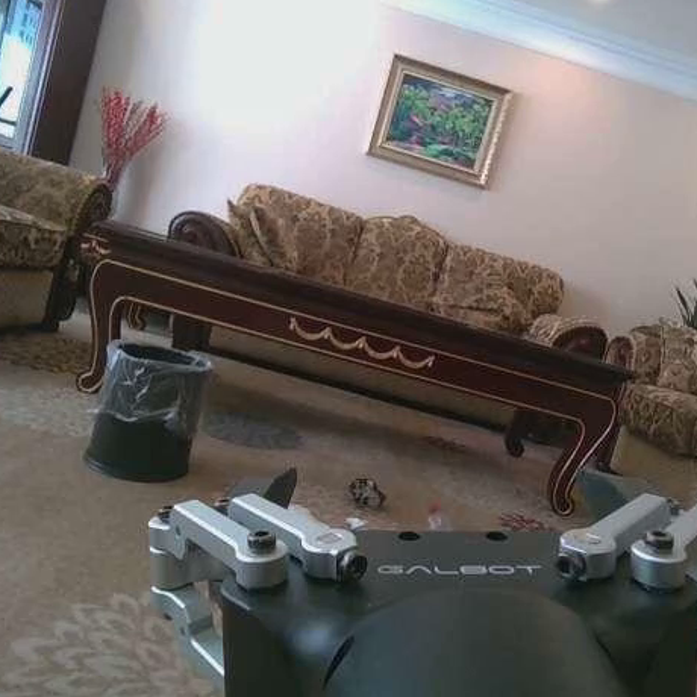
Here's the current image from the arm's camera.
Question: Find the true width of the trash bin. Roughly is fine.
Answer: 0.2 metres, roughly.

Question: The trash bin is how far from the camera? Roughly is fine.
Answer: Roughly 1.2 metres.

